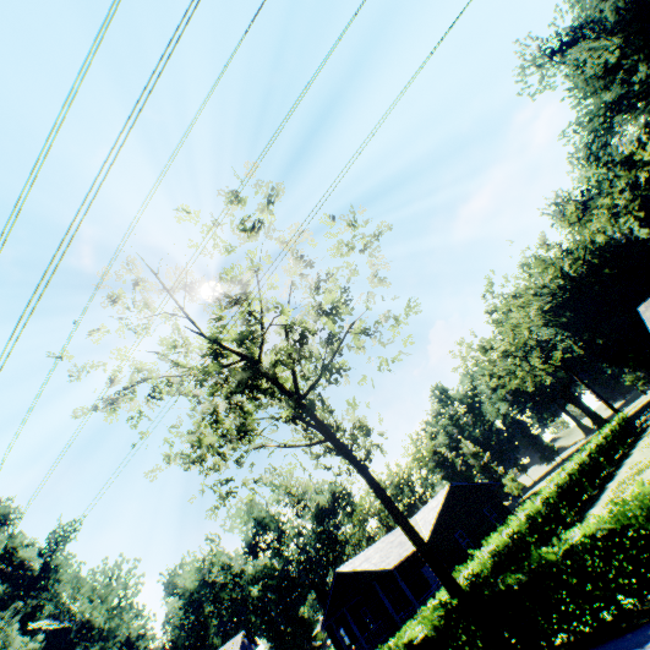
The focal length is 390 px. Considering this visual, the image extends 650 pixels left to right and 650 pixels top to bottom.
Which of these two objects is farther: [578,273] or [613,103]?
[578,273]

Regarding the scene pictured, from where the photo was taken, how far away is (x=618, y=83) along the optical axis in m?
37.2

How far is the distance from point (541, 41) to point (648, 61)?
9.35 meters

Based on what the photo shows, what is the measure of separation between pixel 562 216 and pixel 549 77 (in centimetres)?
2536

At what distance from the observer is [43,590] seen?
30954 mm

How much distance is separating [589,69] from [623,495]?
1430 inches

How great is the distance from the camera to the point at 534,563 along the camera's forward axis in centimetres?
1152

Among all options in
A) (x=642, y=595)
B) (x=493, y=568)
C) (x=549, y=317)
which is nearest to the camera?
(x=642, y=595)

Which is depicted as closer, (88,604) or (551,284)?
(88,604)

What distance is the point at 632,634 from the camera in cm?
916

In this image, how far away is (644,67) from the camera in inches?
1300

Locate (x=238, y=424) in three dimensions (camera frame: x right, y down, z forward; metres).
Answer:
(-6.13, 6.99, 27.29)

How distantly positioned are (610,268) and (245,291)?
43.3 meters

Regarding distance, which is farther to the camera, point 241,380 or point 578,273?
point 578,273

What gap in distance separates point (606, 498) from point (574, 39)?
37.9 m

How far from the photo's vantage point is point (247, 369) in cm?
1848

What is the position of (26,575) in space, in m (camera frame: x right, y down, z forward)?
(-22.31, 18.75, 28.60)

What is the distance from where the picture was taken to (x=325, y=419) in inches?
1118

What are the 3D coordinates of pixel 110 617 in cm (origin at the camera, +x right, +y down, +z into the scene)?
(-1465, 2000, 2621)

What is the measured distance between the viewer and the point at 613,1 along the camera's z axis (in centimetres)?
3620

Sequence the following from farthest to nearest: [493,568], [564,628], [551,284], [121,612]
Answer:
[551,284], [121,612], [493,568], [564,628]

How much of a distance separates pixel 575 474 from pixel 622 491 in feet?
27.8

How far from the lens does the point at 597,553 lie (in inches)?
406
